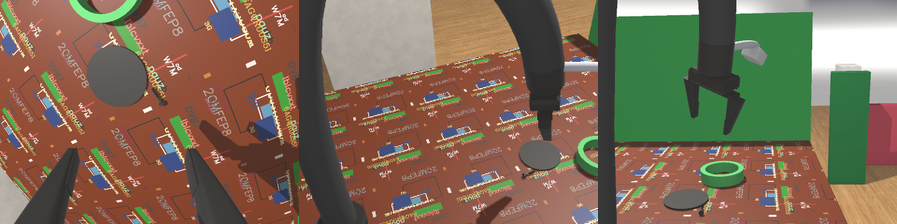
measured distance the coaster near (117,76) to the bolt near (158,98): 0.06m
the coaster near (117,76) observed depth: 0.29m
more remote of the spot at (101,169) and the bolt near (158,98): The spot at (101,169)
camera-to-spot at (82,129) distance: 0.34m
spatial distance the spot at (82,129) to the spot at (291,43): 0.33m
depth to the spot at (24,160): 0.43m
